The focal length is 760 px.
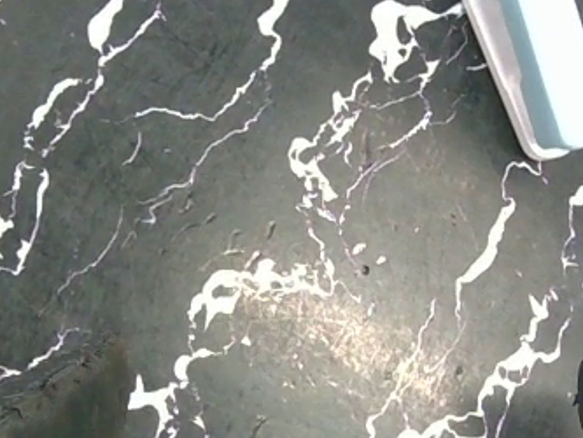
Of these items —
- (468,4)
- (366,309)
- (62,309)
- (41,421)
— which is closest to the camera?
(41,421)

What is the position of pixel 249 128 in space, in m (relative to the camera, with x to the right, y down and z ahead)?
(-0.018, -0.039, 0.340)

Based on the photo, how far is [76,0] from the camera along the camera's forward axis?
0.335 metres

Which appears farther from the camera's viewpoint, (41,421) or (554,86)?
(554,86)

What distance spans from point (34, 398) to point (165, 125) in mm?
232

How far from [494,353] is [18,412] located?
27.7 cm

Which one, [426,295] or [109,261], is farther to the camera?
[426,295]

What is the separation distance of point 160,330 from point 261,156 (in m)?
0.087

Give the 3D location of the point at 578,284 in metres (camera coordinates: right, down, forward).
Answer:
(0.141, 0.032, 0.360)

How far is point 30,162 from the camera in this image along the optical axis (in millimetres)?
320

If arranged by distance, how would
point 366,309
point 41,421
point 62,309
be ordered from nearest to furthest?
point 41,421 → point 62,309 → point 366,309

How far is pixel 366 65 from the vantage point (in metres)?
0.356

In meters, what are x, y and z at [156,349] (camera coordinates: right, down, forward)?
(-0.055, 0.054, 0.317)

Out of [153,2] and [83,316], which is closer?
[83,316]

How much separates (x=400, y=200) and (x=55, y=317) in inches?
6.18

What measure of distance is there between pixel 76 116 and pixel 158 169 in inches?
1.55

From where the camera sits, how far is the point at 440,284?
346 millimetres

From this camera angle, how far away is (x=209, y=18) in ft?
1.132

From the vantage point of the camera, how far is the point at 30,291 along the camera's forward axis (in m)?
0.312

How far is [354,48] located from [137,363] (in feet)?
0.563

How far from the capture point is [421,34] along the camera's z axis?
0.365 metres

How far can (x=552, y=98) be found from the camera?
1.081 feet

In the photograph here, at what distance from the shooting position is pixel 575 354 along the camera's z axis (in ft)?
1.159
